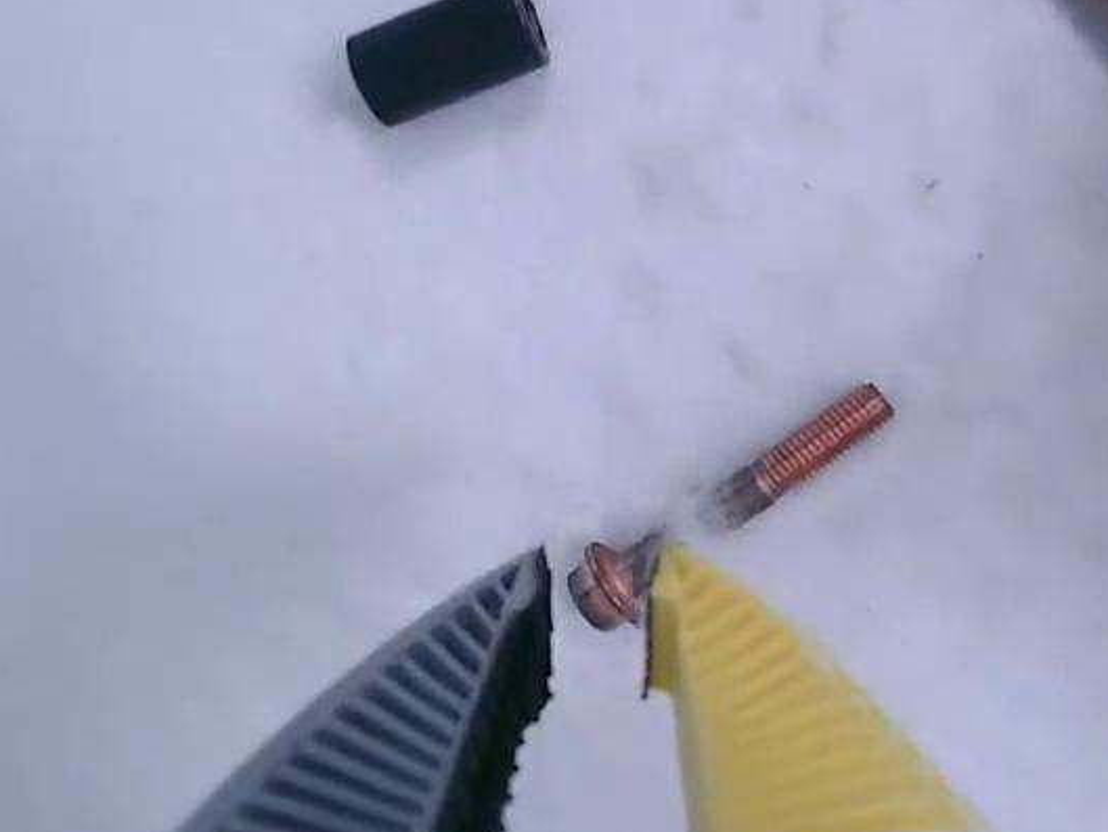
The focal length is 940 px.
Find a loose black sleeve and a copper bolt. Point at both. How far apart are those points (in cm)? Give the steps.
Loose black sleeve: pixel (445, 45), depth ≈ 16.0 cm
Copper bolt: pixel (801, 455), depth ≈ 17.9 cm
Offset across the image ≈ 9.5 cm
Depth offset = 17.9 - 16.0 = 1.9 cm
Distance = √(offset across the image² + depth offset²) = √(9.5² + 1.9²) = 9.7 cm
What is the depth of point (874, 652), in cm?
19.6
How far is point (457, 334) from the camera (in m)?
0.190
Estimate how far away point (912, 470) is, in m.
0.186
